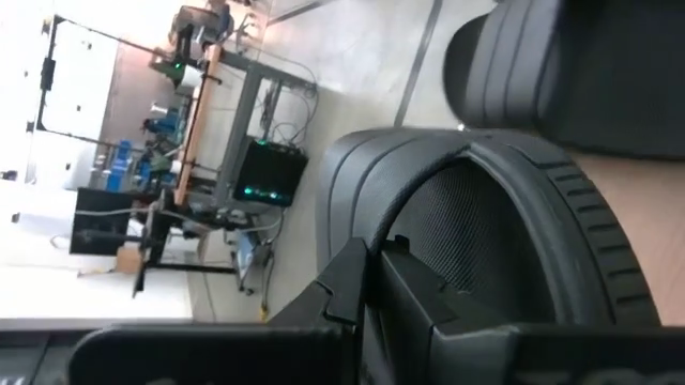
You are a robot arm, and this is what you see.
1. From the camera's point of view, is point x=162, y=32 more than 5 m away?
No
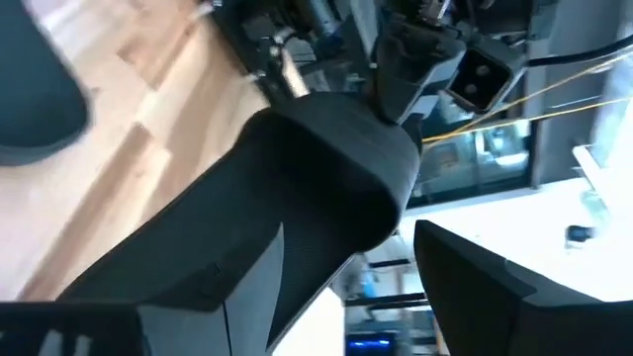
2. From the camera's point of view, is point x=507, y=147 more than 3 m away?
Yes
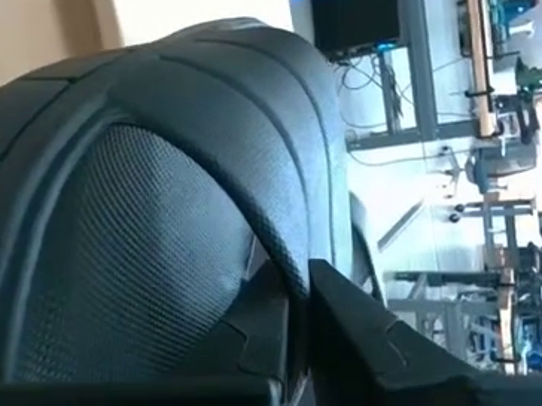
3. From the camera's point of view, is point x=228, y=344 more than 0.1 m away?
No
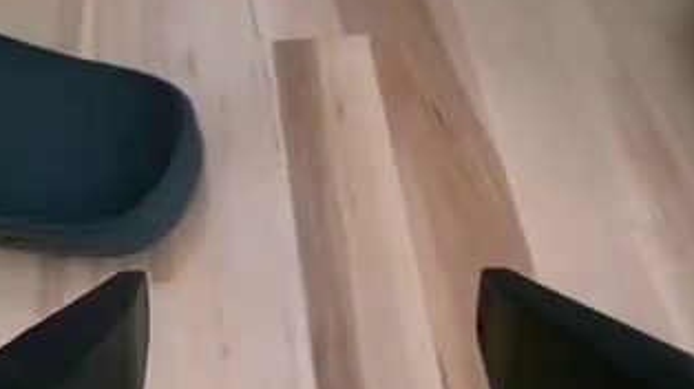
4. From the camera's point of view, is point x=509, y=239 more than 0.71 m away?
No
